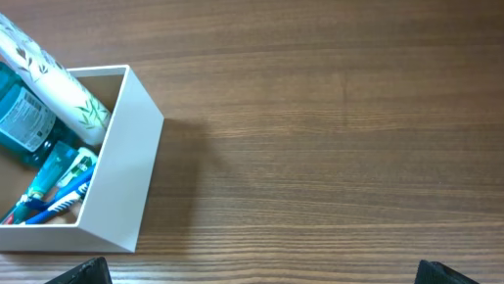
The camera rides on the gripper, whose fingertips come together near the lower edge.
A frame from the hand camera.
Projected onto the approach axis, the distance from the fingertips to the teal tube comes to 0.259m.
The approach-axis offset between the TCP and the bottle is 0.254m.
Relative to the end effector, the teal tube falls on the left.
